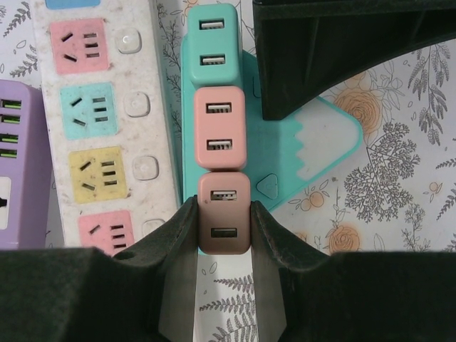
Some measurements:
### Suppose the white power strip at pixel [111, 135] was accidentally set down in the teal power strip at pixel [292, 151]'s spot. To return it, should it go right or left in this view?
Left

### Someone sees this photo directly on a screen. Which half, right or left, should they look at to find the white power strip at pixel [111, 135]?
Left

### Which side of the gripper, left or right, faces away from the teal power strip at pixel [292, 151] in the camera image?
Left

